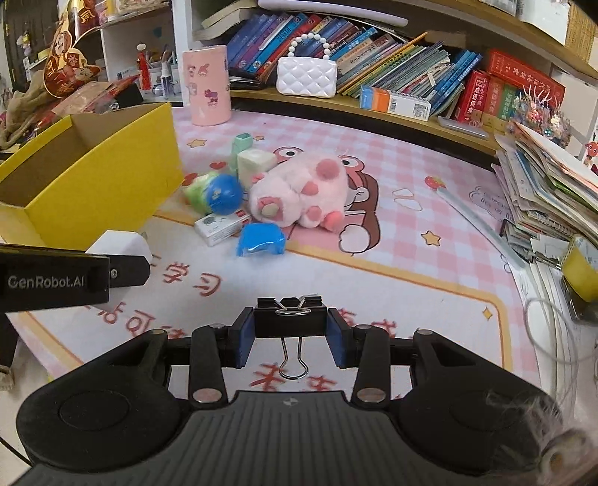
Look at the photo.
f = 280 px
depth check: the green tube near (241, 144) vs the charger near (120, 241), which is farther
Answer:
the green tube
Please work out how wide the pink plush pig near (299, 191) is. [inches]
Answer:
4.0 inches
Where along the depth axis is the black binder clip near (290, 318), counting from the camera in inches?
Answer:
5.0 inches
Which is farther from the spot the photo was taken from, the pale soap-like block near (254, 165) or the pink cylinder near (207, 86)?
Answer:
the pink cylinder
Edge to edge, how wide is the small white carton near (221, 226) in inches?
Answer:
1.1 inches
For my lab report, what is the width of the blue block near (260, 241) in inches?
Answer:
1.2 inches
